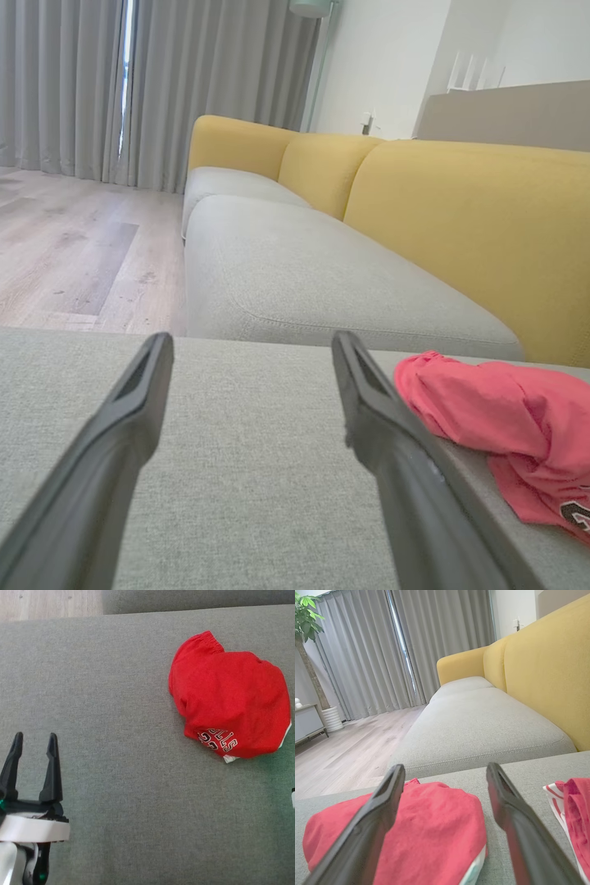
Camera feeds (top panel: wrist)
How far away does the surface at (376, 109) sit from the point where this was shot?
It's about 222.0 cm away.
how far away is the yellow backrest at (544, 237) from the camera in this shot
Somewhere near 80.9 cm.
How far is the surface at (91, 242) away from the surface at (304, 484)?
Straight line: 180.0 cm.
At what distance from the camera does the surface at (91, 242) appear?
About 174.0 cm from the camera.
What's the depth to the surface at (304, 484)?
I'd estimate 23.6 cm.
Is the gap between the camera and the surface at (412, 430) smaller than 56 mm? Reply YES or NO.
NO
